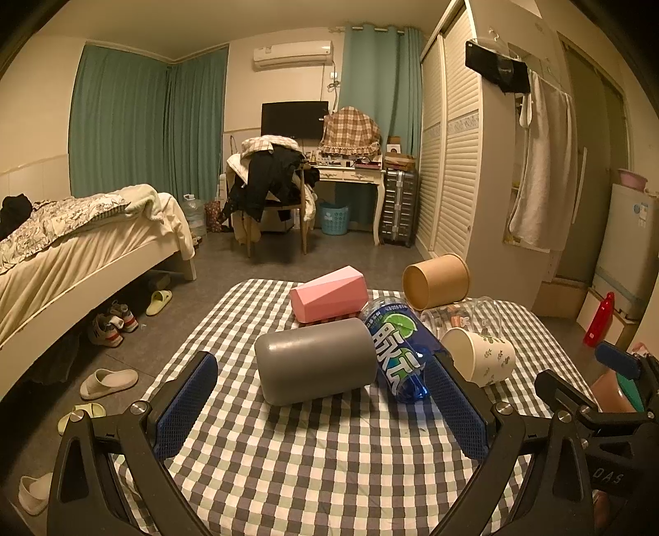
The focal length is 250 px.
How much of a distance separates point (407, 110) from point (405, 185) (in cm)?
90.7

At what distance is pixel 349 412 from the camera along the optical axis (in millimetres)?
217

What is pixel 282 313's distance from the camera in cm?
36.4

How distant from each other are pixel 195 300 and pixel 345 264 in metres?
1.106

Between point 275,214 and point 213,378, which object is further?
point 275,214

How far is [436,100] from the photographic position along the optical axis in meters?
1.543

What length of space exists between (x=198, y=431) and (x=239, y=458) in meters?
0.047

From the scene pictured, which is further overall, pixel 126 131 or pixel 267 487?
pixel 126 131

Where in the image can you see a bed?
[82,248]

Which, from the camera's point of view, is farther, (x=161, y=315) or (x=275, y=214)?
(x=275, y=214)

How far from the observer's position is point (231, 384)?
9.30 inches

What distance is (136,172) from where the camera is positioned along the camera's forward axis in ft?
7.485

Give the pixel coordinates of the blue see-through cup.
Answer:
(398, 351)

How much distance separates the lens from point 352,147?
2.213 m

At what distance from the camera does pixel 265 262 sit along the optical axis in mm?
1892

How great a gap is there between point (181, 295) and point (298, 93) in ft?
7.738

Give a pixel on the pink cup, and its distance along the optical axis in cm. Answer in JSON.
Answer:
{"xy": [327, 293], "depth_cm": 32.9}

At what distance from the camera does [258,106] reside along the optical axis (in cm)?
232.5

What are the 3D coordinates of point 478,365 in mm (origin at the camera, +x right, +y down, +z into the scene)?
(150, 79, 197)

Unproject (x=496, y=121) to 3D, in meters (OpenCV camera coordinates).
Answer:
(0.849, -0.773, 0.812)

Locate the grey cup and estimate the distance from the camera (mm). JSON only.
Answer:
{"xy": [314, 363], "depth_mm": 202}
